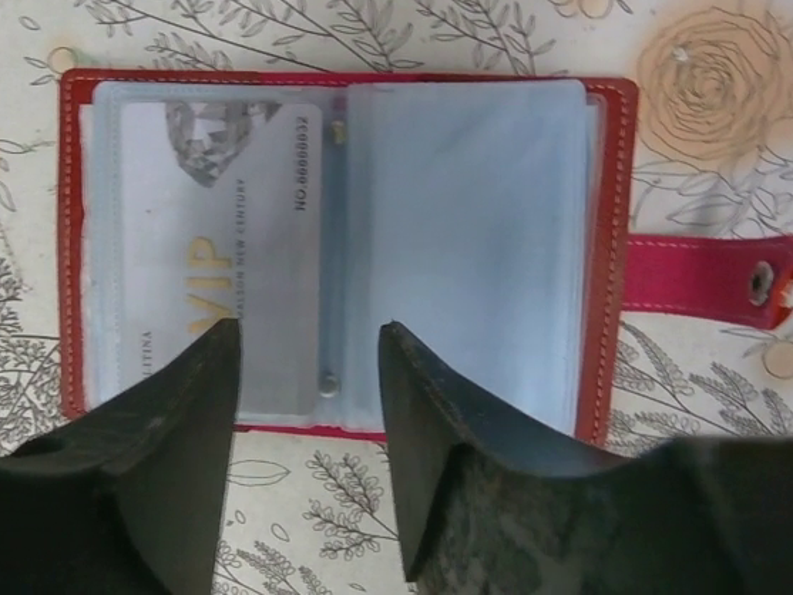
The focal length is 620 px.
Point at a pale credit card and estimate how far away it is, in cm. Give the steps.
Position in the image: (219, 167)
Opposite edges: (123, 261), (318, 261)
Size in the image = 318 - 123 = 195 px
Actual size ≈ 5.4 cm
Depth = focal length × actual size / size in the image = 620 × 5.4 / 195 = 17.2 cm
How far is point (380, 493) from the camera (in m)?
0.185
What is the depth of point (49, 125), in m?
0.182
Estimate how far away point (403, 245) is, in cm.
16.5
